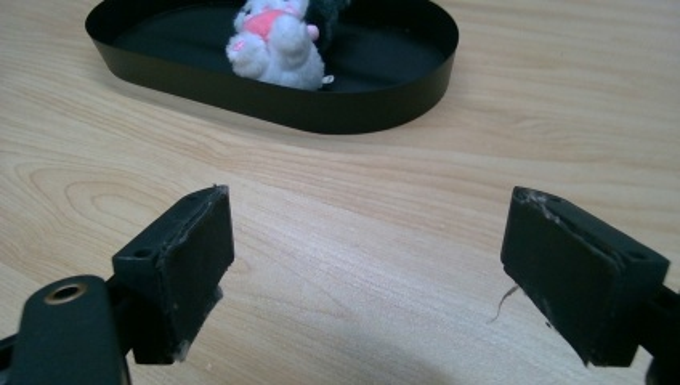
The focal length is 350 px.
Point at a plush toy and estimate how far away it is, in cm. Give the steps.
Pixel: (273, 52)
Opposite edges: (226, 44), (315, 44)
Size in the image = 315 - 226 = 89 px
Physical size: about 5.1 cm
Distance from the camera = focal length * physical size / size in the image = 350 * 5.1 / 89 = 20.1 cm
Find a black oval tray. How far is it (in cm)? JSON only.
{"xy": [159, 37], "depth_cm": 30.8}
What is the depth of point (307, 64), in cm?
20.9
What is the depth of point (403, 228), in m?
0.166
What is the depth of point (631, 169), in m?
0.186
